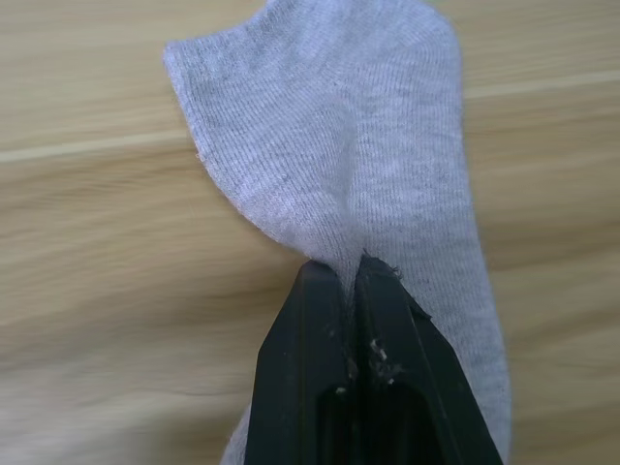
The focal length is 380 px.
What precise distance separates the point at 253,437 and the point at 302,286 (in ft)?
0.094

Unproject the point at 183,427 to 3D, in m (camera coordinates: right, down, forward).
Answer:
(-0.029, 0.047, 0.089)

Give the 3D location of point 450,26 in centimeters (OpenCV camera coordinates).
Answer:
(4.9, -6.8, 12.5)

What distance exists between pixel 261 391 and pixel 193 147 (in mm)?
66

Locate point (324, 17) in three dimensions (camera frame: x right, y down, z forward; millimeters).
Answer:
(6, -67, 118)

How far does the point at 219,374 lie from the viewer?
93 mm

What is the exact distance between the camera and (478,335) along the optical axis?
91 millimetres

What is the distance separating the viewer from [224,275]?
100 mm

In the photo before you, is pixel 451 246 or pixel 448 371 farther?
pixel 451 246

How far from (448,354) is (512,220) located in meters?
0.067

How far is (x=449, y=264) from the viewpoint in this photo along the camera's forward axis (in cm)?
9.6

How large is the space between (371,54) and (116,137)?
8.1cm

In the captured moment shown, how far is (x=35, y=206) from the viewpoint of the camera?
0.340 ft

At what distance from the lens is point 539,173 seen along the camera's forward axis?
11.8 cm

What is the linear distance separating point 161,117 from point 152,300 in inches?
2.03

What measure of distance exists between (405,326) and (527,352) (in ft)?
0.187

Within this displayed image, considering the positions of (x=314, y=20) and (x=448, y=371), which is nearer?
(x=448, y=371)

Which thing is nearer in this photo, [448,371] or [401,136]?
[448,371]

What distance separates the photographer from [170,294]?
98 mm

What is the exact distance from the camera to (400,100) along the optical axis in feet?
0.382

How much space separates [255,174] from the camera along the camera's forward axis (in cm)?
9.7
